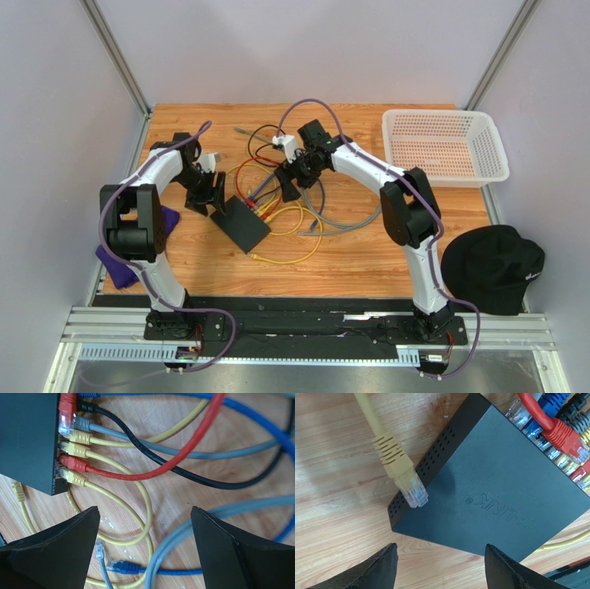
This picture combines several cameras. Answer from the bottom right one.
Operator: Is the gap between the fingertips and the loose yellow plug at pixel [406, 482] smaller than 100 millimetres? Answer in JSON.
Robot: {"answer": true}
